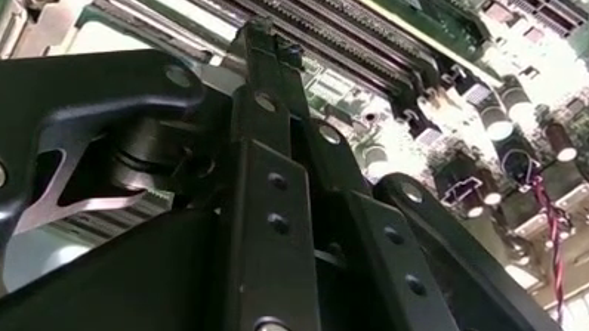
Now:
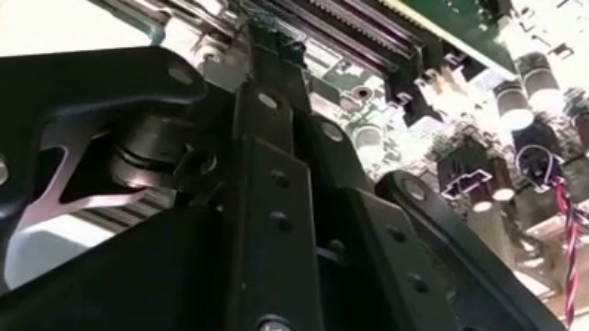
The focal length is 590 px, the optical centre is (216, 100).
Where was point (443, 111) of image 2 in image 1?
[440, 124]
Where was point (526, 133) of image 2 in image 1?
[507, 142]
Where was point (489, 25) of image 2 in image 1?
[476, 47]
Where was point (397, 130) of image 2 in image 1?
[400, 150]
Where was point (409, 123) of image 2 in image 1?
[414, 136]
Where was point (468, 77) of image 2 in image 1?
[461, 92]
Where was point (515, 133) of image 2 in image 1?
[498, 143]
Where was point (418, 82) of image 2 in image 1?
[419, 100]
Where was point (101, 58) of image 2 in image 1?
on the gripper
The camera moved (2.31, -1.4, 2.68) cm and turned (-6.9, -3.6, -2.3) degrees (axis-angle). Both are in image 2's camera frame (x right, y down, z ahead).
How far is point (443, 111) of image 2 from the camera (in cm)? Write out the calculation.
Same point in image 1: (440, 124)
Lens distortion: small
Corrected for the turn = (440, 124) rotated by (6.9, 3.6, 2.3) degrees = (484, 63)
Disparity in y = 63 − 111 = -48 px
Pixels from centre = 63 − 100 = -37 px
Depth = (focal length × move down − pixels from centre × move ahead) / disparity = (590 × (-1.4) − (-37) × 2.68) / (-48) = (-826 − (-99.16)) / (-48) = -726.84 / (-48) = 15.1 cm
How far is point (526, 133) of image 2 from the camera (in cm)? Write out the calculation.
Same point in image 1: (507, 142)
Lens distortion: small
Corrected for the turn = (507, 142) rotated by (6.9, 3.6, 2.3) degrees = (553, 84)
Disparity in y = 84 − 133 = -49 px
Pixels from centre = 84 − 100 = -16 px
Depth = (focal length × move down − pixels from centre × move ahead) / disparity = (590 × (-1.4) − (-16) × 2.68) / (-49) = (-826 − (-42.88)) / (-49) = -783.12 / (-49) = 16.0 cm
